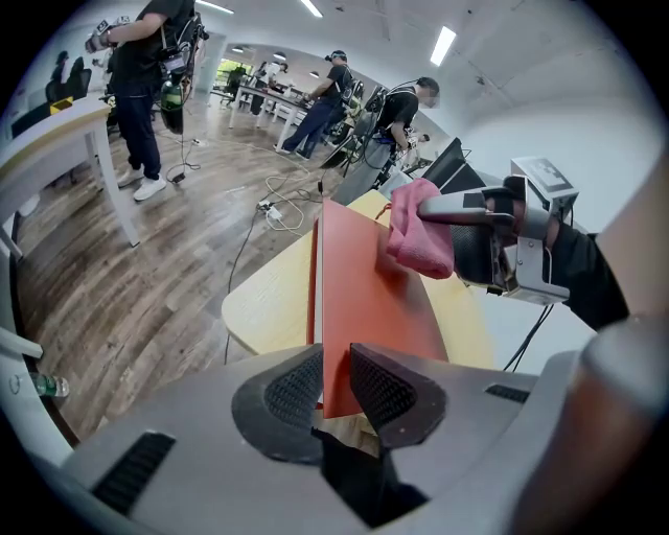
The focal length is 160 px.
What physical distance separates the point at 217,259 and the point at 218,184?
80.0 centimetres

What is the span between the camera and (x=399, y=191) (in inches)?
7.95

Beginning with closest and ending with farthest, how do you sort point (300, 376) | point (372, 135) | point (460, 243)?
point (300, 376) → point (460, 243) → point (372, 135)

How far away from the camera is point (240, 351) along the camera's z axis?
64.0 centimetres

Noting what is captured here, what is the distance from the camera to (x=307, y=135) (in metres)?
2.00

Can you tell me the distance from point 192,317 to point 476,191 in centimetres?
102.2

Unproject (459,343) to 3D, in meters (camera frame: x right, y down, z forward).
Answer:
(0.269, 0.171, 0.270)

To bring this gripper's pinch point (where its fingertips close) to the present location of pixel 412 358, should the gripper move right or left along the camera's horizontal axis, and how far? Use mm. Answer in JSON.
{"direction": "right", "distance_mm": 35}

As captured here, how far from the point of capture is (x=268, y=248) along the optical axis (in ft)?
3.41

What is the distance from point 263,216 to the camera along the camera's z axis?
3.847 feet

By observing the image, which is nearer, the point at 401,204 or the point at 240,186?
the point at 401,204

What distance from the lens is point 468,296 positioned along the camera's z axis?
17.67 inches

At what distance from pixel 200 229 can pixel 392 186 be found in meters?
1.70

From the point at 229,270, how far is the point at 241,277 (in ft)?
0.29

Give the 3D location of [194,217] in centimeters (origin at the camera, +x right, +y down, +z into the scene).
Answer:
(-96.3, -32.1, 84.9)

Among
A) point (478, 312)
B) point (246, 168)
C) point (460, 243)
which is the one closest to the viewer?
point (460, 243)

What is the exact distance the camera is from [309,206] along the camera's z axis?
5.161ft

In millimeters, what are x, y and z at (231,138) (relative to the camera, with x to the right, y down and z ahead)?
(-1474, -1796, 1639)

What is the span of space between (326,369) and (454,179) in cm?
161.0

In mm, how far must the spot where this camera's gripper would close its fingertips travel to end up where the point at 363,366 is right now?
26

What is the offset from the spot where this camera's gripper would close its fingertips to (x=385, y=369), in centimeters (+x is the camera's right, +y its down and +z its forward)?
(1.8, 0.2, -3.8)

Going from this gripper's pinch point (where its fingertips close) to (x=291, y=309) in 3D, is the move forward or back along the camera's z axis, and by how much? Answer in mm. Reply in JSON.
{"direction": "forward", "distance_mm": 33}

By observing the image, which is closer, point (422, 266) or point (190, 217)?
point (422, 266)

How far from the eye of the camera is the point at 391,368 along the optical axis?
0.233 ft

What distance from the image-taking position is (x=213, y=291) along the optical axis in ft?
2.35

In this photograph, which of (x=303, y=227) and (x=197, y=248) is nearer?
(x=197, y=248)

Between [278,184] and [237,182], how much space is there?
42.8 centimetres
